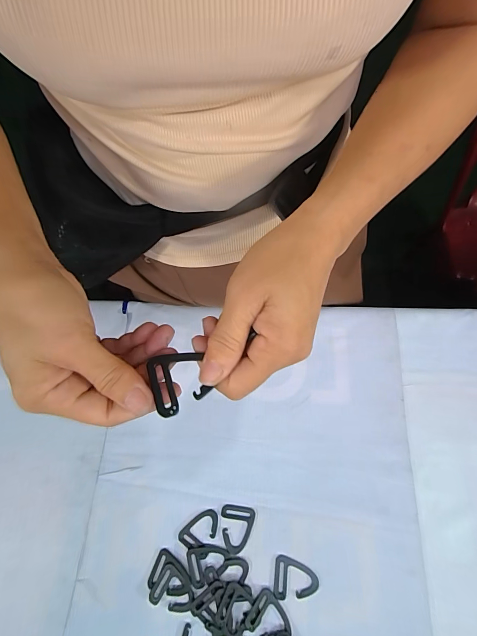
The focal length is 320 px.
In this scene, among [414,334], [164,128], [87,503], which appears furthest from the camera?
[414,334]

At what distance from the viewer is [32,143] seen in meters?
0.247

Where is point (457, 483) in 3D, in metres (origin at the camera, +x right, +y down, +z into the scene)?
(0.237, 0.180, 0.349)

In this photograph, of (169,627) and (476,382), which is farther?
(476,382)

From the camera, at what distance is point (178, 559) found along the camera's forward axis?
337mm

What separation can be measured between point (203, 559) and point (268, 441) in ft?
0.447

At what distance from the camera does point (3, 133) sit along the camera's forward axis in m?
0.236

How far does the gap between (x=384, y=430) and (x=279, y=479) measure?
13.4cm

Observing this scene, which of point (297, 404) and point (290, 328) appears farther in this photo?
point (297, 404)

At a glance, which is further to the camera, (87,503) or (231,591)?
(87,503)

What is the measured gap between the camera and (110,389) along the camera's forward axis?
17.4cm

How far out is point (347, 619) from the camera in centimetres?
31.4

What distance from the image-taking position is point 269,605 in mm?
319

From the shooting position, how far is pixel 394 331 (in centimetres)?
40.9

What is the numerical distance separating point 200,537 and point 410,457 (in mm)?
247

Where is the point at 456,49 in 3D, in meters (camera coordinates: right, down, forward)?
(0.137, -0.168, 0.202)

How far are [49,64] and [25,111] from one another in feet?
0.342

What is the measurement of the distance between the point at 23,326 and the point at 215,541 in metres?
0.310

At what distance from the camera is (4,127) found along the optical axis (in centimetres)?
23.8

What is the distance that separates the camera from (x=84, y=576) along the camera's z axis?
1.102 ft

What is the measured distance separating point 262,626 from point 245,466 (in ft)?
0.469

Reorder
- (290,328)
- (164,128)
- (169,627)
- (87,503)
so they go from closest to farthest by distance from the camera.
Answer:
(290,328)
(164,128)
(169,627)
(87,503)

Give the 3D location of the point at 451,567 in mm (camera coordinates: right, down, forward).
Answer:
(215, 253, 326)
